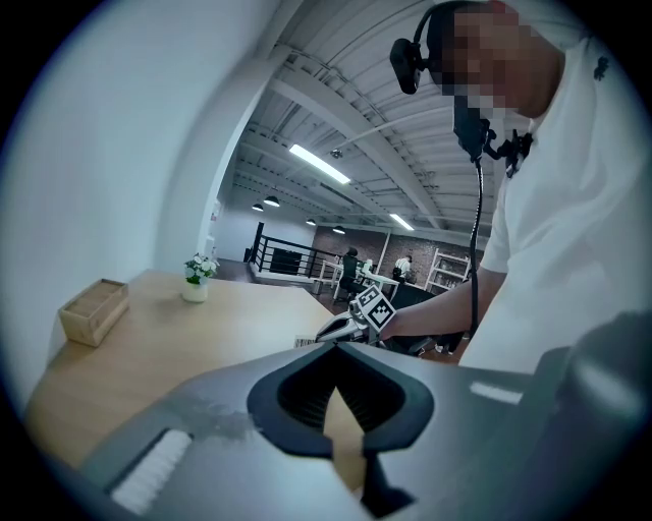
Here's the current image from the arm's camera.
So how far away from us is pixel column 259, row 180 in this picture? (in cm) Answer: That's 472.3 cm.
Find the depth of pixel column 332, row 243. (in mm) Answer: Maybe 5324 mm.
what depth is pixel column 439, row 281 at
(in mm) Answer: 3785 mm, roughly.
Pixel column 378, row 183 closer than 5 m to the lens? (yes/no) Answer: yes
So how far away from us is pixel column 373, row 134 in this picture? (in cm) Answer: Pixel column 373, row 134 sits about 176.6 cm away.
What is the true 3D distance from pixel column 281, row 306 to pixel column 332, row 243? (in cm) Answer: About 467.7 cm, straight-line.
